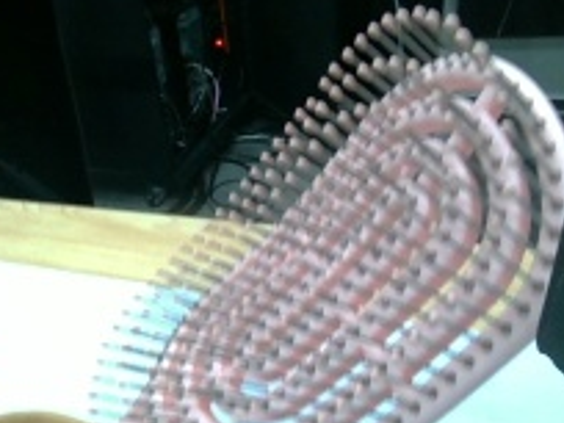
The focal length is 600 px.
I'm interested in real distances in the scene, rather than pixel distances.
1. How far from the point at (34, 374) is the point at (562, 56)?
It comes to 58.2 in.
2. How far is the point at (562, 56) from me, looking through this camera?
Approximately 58.4 in.
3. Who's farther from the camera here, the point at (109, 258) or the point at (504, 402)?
The point at (109, 258) is deeper.
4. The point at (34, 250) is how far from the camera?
Roughly 16.1 in from the viewpoint.
